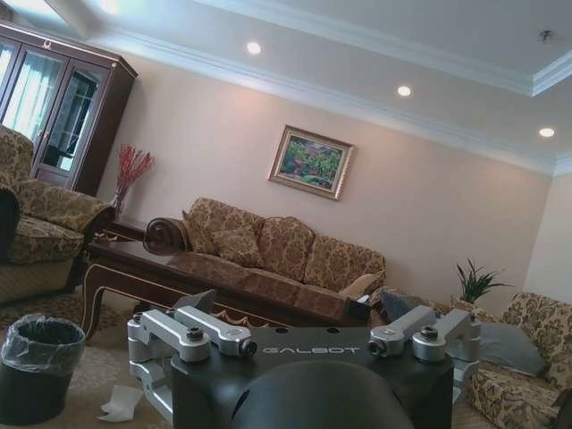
**Question:** Between the bin located at column 37, row 365 and the spot at pixel column 263, row 264, which is nearer the lens?
**Answer:** The bin located at column 37, row 365.

**Question:** Guess how far the tissue located at column 120, row 402 is from the lens.
**Answer:** Estimated at 1.27 meters.

**Question:** Find the distance between the bin located at column 37, row 365 and the spot at pixel column 263, row 264.
**Answer:** Best guess: 2.33 meters.

**Question:** Can you tell me which is farther away, the spot at pixel column 250, row 185 or the spot at pixel column 186, row 275?
**Answer:** The spot at pixel column 250, row 185.

**Question:** Relative to the camera, is the spot at pixel column 140, row 228 farther off than the spot at pixel column 406, row 257?
**Answer:** no

**Question:** Is distance camera to the spot at pixel column 430, row 127 smaller than 2 meters?
**Answer:** no

